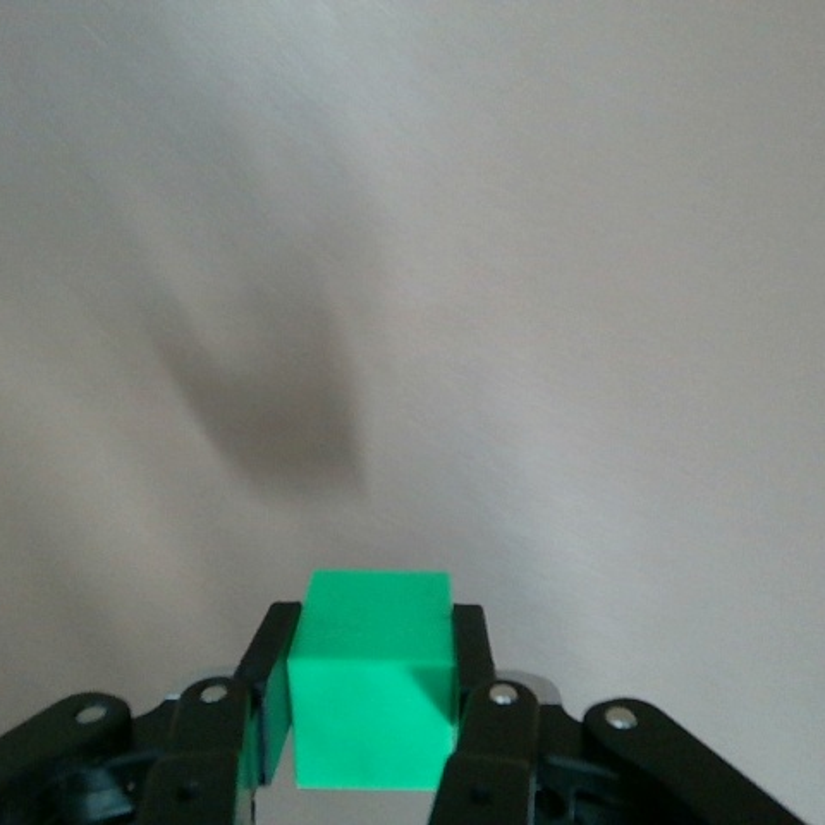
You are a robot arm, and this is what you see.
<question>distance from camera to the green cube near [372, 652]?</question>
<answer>about 129 millimeters</answer>
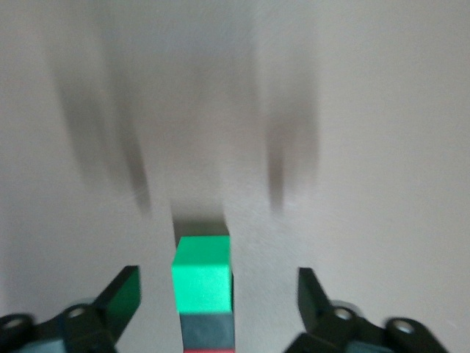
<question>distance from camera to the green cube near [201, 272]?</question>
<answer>about 163 millimeters</answer>
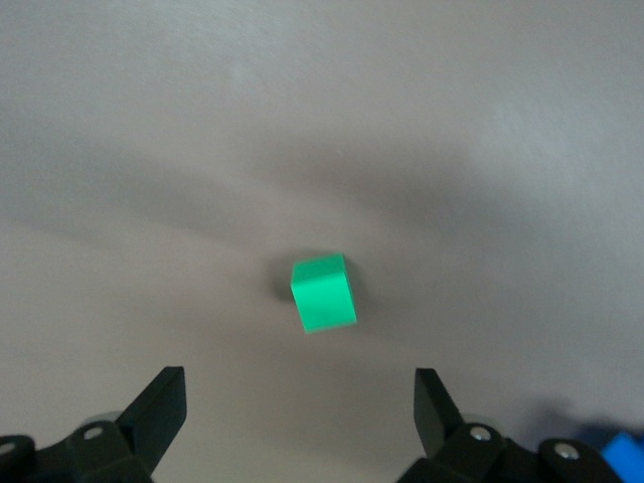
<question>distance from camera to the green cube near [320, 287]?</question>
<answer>about 230 millimeters</answer>
